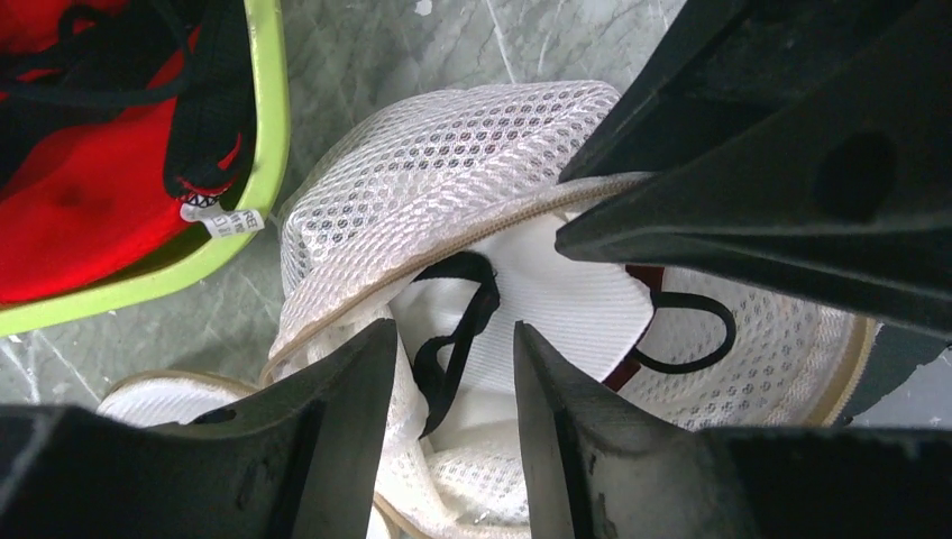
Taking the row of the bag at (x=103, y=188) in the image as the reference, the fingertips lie below it.
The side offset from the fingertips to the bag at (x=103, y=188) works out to 5.6 inches to the left.
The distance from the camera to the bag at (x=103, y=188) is 7.5 inches.
